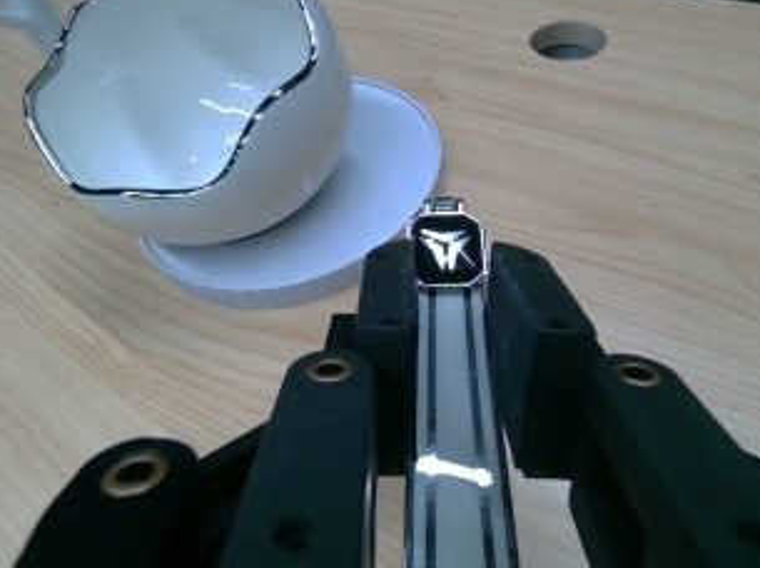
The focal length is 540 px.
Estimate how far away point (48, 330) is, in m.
0.261
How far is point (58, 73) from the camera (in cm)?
24.3
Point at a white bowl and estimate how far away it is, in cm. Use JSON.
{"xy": [185, 98], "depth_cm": 28.1}
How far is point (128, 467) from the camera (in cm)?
5.9
